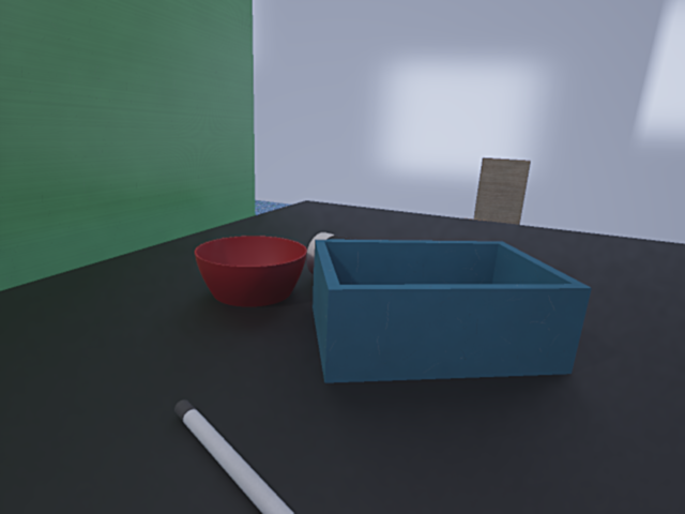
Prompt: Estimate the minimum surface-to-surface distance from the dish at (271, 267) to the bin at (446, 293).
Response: 1.7 cm

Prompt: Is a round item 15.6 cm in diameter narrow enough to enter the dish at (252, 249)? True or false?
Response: false

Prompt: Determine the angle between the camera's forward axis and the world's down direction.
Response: 73 deg

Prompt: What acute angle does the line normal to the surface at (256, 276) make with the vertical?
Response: 78 deg

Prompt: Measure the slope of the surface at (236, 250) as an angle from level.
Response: 75 deg

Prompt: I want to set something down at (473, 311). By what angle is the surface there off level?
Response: 90 deg

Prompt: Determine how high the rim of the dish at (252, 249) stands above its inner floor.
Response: 3.6 cm

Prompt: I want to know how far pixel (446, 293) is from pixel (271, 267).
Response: 15.6 cm

